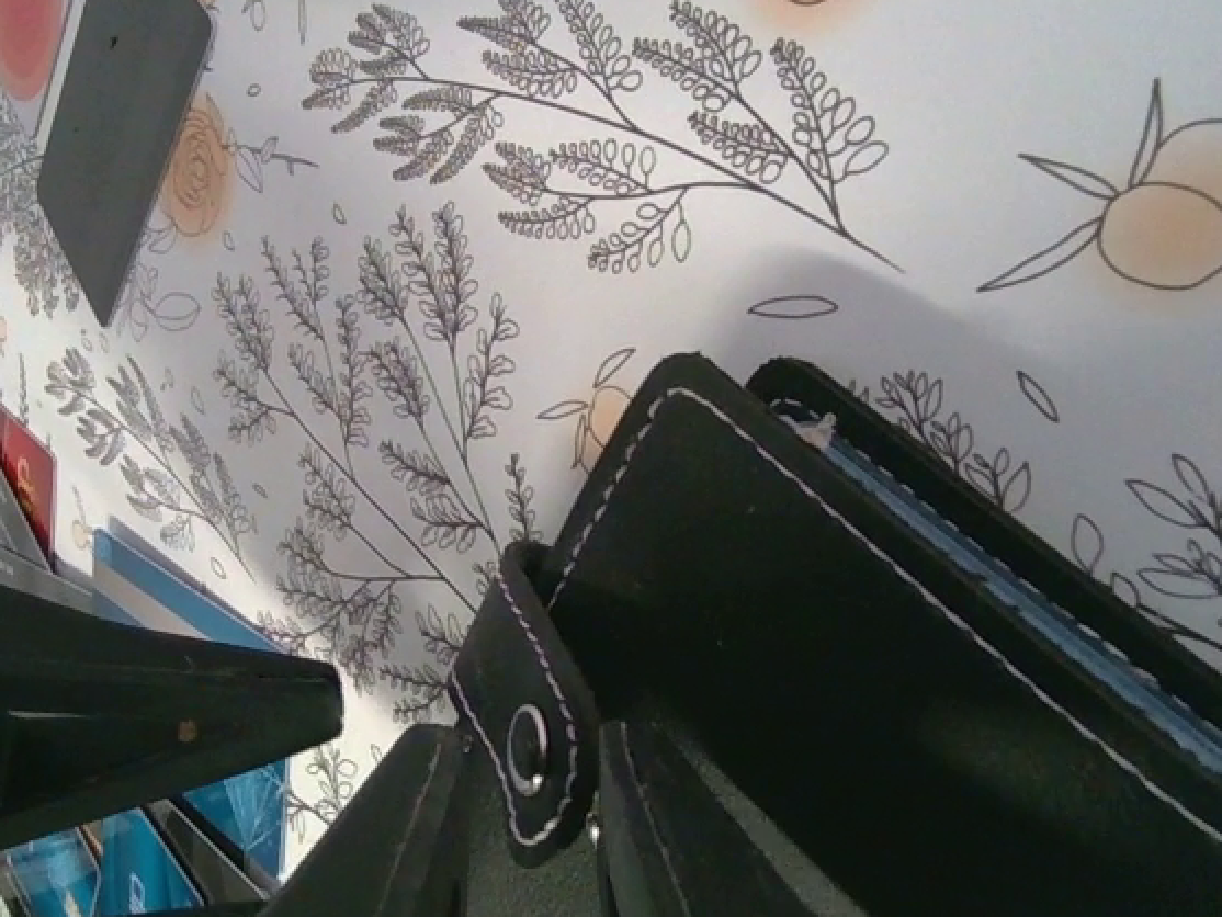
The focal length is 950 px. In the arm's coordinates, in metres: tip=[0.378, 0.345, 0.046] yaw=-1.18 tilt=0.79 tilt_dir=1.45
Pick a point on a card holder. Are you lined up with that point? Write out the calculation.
Card holder: at (1043, 790)
Spot straight below the gripper: (631, 729)
Gap right in the image ≈ 0.042 m
Gap up in the image ≈ 0.005 m (measured parallel to the ground, though from here the point appears below the landing spot)
Image right, in the arm's axes = (cos(yaw), sin(yaw)) = (cos(-1.18), sin(-1.18)) = (0.381, -0.925)
Image up, in the arm's axes = (-sin(yaw), cos(yaw)) = (0.925, 0.381)
Move = gap right * image right + gap up * image up = 0.042 * (0.381, -0.925) + 0.005 * (0.925, 0.381) = (0.021, -0.037) m
Goal = tip + move = (0.378, 0.345) + (0.021, -0.037) = (0.399, 0.308) m
Length of the move = sqrt(0.021^2 + (-0.037)^2) = 0.043 m
Lined up (within 0.02 m)? 0.043 >= 0.02, so no
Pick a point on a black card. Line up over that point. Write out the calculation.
Black card: at (143, 27)
Spot straight below the gripper: (631, 729)
Gap right in the image ≈ -0.142 m
Gap up in the image ≈ 0.115 m
Image right, in the arm's axes = (cos(yaw), sin(yaw)) = (cos(-1.18), sin(-1.18)) = (0.381, -0.925)
Image up, in the arm's axes = (-sin(yaw), cos(yaw)) = (0.925, 0.381)
Move = gap right * image right + gap up * image up = -0.142 * (0.381, -0.925) + 0.115 * (0.925, 0.381) = (0.052, 0.175) m
Goal = tip + move = (0.378, 0.345) + (0.052, 0.175) = (0.430, 0.520) m
Length of the move = sqrt(0.052^2 + 0.175^2) = 0.183 m
Lined up before the move (within 0.02 m)? 0.183 >= 0.02, so no
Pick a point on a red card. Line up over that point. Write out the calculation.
Red card: at (27, 461)
Spot straight below the gripper: (631, 729)
Gap right in the image ≈ -0.235 m
Gap up in the image ≈ 0.013 m
Image right, in the arm's axes = (cos(yaw), sin(yaw)) = (cos(-1.18), sin(-1.18)) = (0.381, -0.925)
Image up, in the arm's axes = (-sin(yaw), cos(yaw)) = (0.925, 0.381)
Move = gap right * image right + gap up * image up = -0.235 * (0.381, -0.925) + 0.013 * (0.925, 0.381) = (-0.078, 0.222) m
Goal = tip + move = (0.378, 0.345) + (-0.078, 0.222) = (0.300, 0.567) m
Length of the move = sqrt((-0.078)^2 + 0.222^2) = 0.235 m
Lined up before the move (within 0.02 m)? 0.235 >= 0.02, so no
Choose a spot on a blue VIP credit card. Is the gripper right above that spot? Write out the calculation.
Blue VIP credit card: at (150, 597)
Spot straight below the gripper: (631, 729)
Gap right in the image ≈ -0.157 m
Gap up in the image ≈ -0.014 m (measured parallel to the ground, though from here the point appears above the landing spot)
Image right, in the arm's axes = (cos(yaw), sin(yaw)) = (cos(-1.18), sin(-1.18)) = (0.381, -0.925)
Image up, in the arm's axes = (-sin(yaw), cos(yaw)) = (0.925, 0.381)
Move = gap right * image right + gap up * image up = -0.157 * (0.381, -0.925) + (-0.014) * (0.925, 0.381) = (-0.073, 0.140) m
Goal = tip + move = (0.378, 0.345) + (-0.073, 0.140) = (0.305, 0.485) m
Length of the move = sqrt((-0.073)^2 + 0.140^2) = 0.158 m
Lined up (within 0.02 m)? 0.158 >= 0.02, so no
